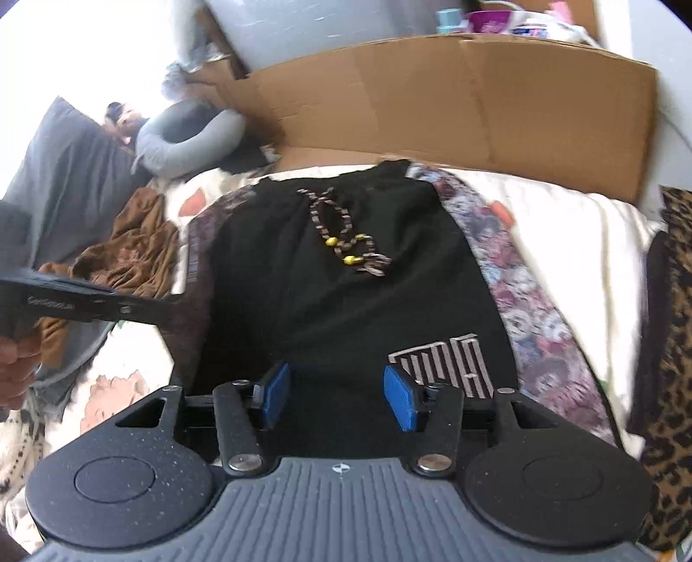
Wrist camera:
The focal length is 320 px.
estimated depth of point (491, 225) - 34 centimetres
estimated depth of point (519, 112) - 31 centimetres
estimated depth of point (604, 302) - 25 centimetres
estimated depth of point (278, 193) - 53 centimetres
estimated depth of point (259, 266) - 45 centimetres
